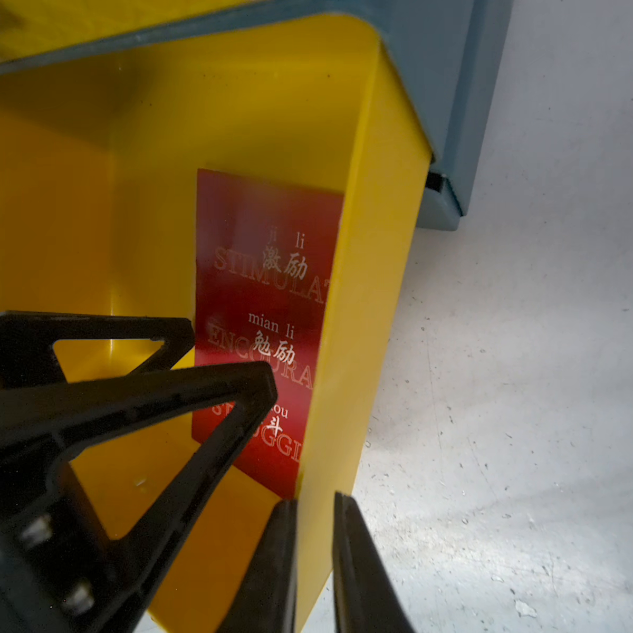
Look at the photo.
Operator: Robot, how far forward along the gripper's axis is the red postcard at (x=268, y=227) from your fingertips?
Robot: About 9.2 cm
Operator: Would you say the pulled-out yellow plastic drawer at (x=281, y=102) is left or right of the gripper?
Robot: Left
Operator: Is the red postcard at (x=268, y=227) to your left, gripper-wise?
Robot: Yes
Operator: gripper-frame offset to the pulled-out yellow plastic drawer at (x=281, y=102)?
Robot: Left by 1.5 cm, up by 9.7 cm and forward by 10.6 cm
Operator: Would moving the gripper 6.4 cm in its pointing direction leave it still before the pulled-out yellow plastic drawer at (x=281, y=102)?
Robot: Yes
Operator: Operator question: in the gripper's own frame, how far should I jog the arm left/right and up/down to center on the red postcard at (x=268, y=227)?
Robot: Left by 2.1 cm and up by 5.1 cm
